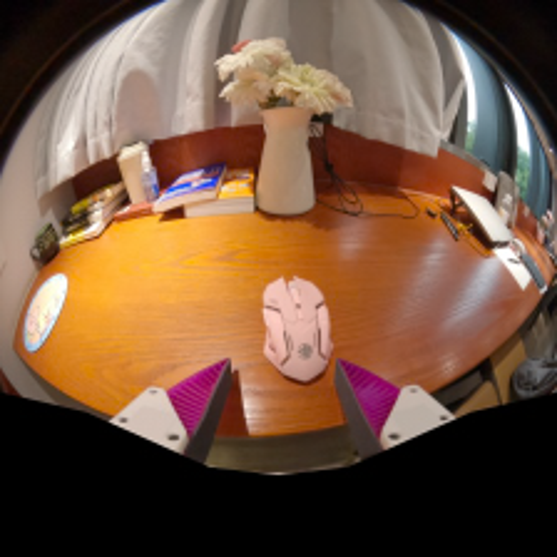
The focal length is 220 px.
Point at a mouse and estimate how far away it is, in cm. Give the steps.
Position in the image: (297, 317)
Opposite edges: (267, 329), (329, 329)
Apparent size = 329 - 267 = 62 px
Physical size ~ 5.8 cm
Depth = focal length * physical size / apparent size = 220 * 5.8 / 62 = 20.6 cm
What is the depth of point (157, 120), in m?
0.36
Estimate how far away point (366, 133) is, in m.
0.38
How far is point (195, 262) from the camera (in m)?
0.32
